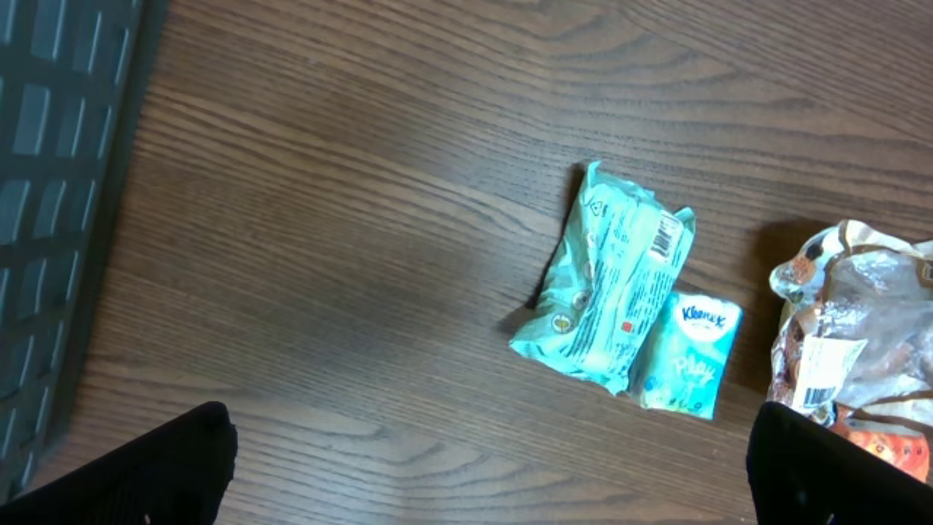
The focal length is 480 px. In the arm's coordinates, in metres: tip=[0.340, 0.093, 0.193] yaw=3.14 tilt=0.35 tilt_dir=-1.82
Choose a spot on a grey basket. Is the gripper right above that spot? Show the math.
Grey basket: at (76, 43)
Going straight down, the gripper lands at: (438, 279)
Error right in the picture ≈ -0.146 m
Error up in the picture ≈ 0.109 m
Picture right, in the arm's axes = (cos(yaw), sin(yaw)) = (cos(3.14), sin(3.14)) = (-1.000, 0.002)
Picture up, in the arm's axes = (-sin(yaw), cos(yaw)) = (-0.002, -1.000)
Move = error right × picture right + error up × picture up = -0.146 × (-1.000, 0.002) + 0.109 × (-0.002, -1.000) = (0.146, -0.109) m
New position = tip + move = (0.340, 0.093) + (0.146, -0.109) = (0.486, -0.016) m
Length of the move = √(0.146² + (-0.109)²) = 0.182 m
Lined up (within 0.02 m)? 0.182 ≥ 0.02, so no
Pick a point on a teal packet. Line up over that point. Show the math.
Teal packet: at (620, 255)
Going straight down, the gripper lands at: (438, 279)
Error right in the picture ≈ 0.104 m
Error up in the picture ≈ 0.018 m
Picture right, in the arm's axes = (cos(yaw), sin(yaw)) = (cos(3.14), sin(3.14)) = (-1.000, 0.002)
Picture up, in the arm's axes = (-sin(yaw), cos(yaw)) = (-0.002, -1.000)
Move = error right × picture right + error up × picture up = 0.104 × (-1.000, 0.002) + 0.018 × (-0.002, -1.000) = (-0.104, -0.018) m
New position = tip + move = (0.340, 0.093) + (-0.104, -0.018) = (0.236, 0.075) m
Length of the move = √((-0.104)² + (-0.018)²) = 0.106 m
Lined up to begin with (within 0.02 m)? 0.106 ≥ 0.02, so no
